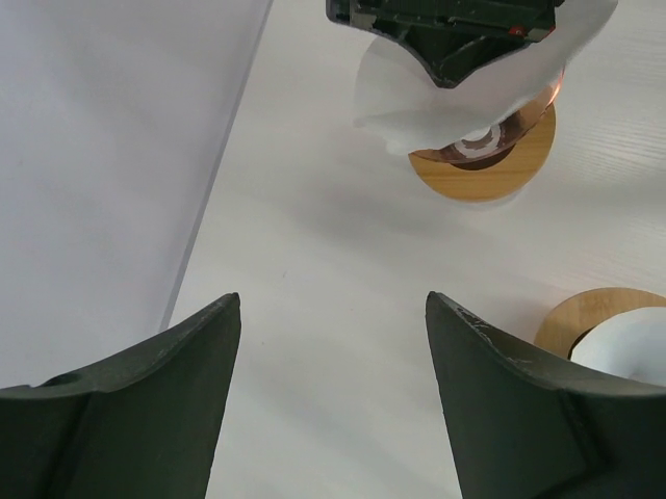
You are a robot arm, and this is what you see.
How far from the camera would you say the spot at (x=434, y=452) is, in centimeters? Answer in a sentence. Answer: Along the camera's viewing axis, the spot at (x=434, y=452) is 48.1 cm out.
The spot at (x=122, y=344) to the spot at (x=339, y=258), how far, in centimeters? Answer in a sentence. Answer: The 3D distance between the spot at (x=122, y=344) and the spot at (x=339, y=258) comes to 37.4 cm.
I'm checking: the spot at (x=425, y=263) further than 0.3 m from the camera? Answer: Yes.
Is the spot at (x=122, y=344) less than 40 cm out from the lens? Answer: No.
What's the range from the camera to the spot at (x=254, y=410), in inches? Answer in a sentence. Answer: Looking through the camera, the spot at (x=254, y=410) is about 23.4 in away.
